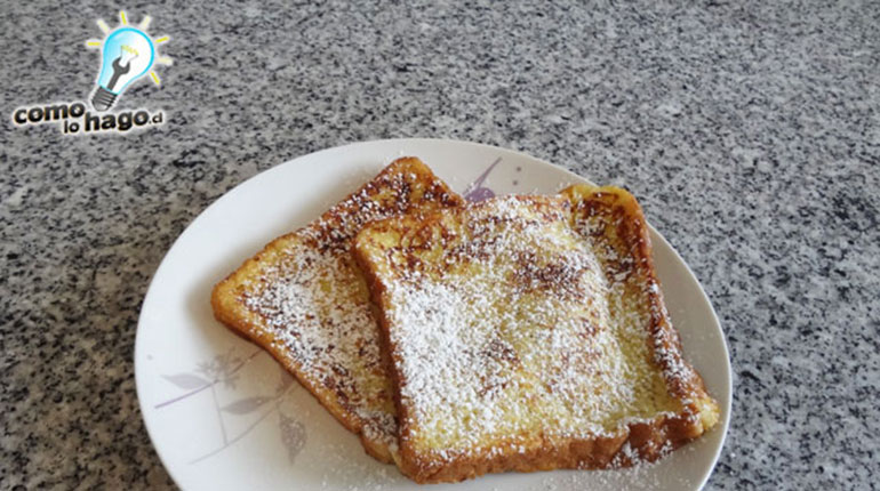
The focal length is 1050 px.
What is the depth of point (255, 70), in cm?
47.9
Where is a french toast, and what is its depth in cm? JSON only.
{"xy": [529, 336], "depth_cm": 35.5}
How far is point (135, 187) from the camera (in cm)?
42.4
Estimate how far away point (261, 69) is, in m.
0.480
